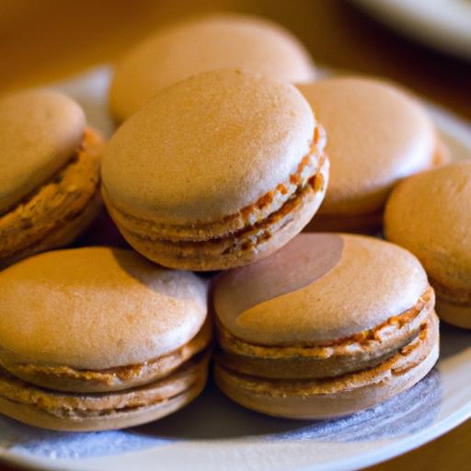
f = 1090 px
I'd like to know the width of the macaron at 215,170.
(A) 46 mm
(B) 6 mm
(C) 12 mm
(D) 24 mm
A
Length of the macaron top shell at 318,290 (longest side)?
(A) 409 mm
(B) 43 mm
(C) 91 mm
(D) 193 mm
B
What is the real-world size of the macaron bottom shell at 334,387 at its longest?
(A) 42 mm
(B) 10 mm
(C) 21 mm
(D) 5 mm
A
